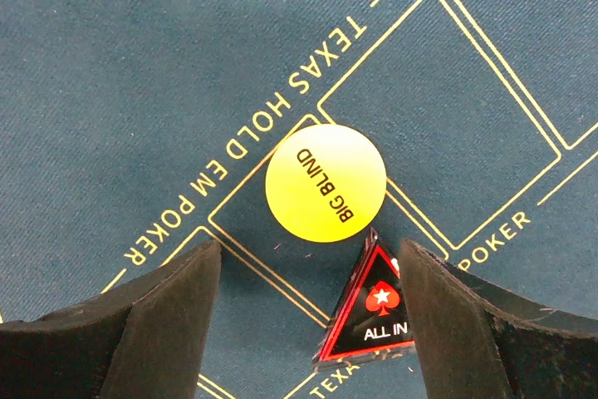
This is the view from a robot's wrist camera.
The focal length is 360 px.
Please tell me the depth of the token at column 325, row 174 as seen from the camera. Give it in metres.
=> 0.142 m
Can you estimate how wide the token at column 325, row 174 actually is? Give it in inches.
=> 1.9 in
